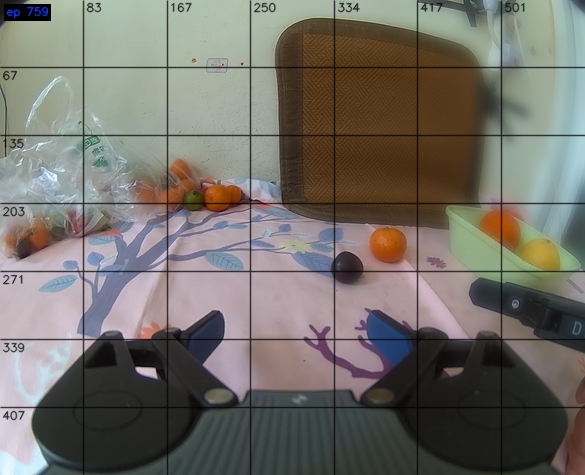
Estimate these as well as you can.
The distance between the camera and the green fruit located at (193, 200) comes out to 35 centimeters.
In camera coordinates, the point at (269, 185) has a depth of 41 centimeters.
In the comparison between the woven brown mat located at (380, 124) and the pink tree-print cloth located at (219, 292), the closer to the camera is the pink tree-print cloth.
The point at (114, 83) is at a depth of 31 centimeters.
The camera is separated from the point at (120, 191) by 28 centimeters.
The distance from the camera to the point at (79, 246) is 24 centimeters.
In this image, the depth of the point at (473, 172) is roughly 44 centimeters.
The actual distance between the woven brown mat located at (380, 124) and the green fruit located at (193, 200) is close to 31 centimeters.
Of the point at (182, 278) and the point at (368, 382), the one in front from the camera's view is the point at (368, 382).
